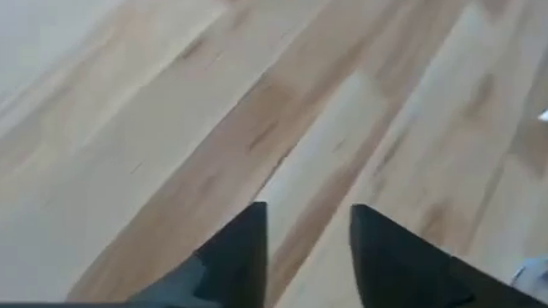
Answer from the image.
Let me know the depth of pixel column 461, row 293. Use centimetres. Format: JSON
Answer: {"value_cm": 6.1}
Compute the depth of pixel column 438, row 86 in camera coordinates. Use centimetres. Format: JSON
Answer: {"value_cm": 30.5}
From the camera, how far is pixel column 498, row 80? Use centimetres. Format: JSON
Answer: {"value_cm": 33.2}
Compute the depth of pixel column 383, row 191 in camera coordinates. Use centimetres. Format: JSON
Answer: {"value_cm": 26.3}
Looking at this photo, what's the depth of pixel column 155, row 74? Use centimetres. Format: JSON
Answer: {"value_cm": 23.0}
